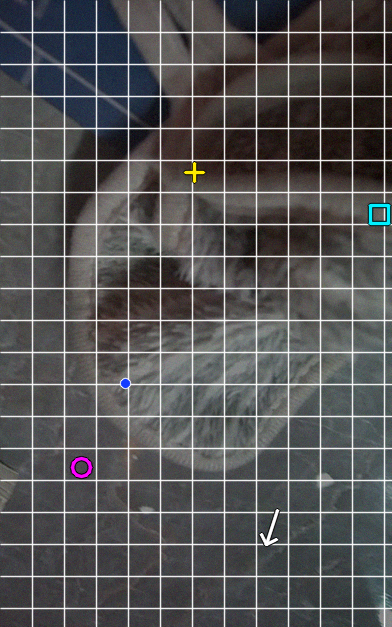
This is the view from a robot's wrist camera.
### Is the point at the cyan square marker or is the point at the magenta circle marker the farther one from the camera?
Between the point at the magenta circle marker and the point at the cyan square marker, the one that lies farther from the camera is the point at the magenta circle marker.

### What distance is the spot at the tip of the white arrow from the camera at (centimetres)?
The depth of the spot at the tip of the white arrow is 21.2 cm.

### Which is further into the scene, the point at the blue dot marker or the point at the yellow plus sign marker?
Comparing how far the point at the blue dot marker and the point at the yellow plus sign marker are from the camera, the farther is the point at the blue dot marker.

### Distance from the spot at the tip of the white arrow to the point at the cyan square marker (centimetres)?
As the crow flies, the point at the cyan square marker to the spot at the tip of the white arrow is 19.5 cm.

